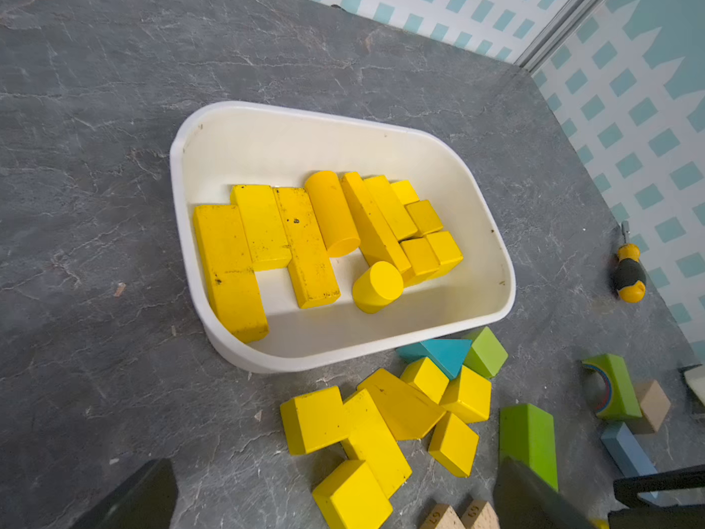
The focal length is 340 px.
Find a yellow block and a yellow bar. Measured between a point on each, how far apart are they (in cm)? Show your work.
Yellow block: pixel (309, 268), depth ≈ 24.4 cm
Yellow bar: pixel (252, 199), depth ≈ 24.7 cm
Gap across the image ≈ 6.3 cm
Depth gap = 24.7 - 24.4 = 0.3 cm
Distance = √(gap across the image² + depth gap²) = √(6.3² + 0.3²) = 6.3 cm
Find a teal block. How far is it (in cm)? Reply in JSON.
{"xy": [446, 352], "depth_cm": 25.7}
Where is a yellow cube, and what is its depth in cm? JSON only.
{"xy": [349, 496], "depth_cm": 18.7}
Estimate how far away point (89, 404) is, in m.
0.177
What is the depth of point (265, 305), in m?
0.235
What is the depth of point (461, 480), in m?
0.253
